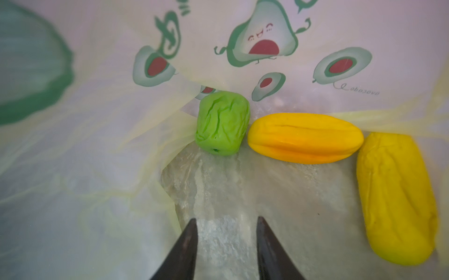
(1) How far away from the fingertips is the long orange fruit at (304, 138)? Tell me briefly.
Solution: The separation between the fingertips and the long orange fruit at (304, 138) measures 12.7 centimetres.
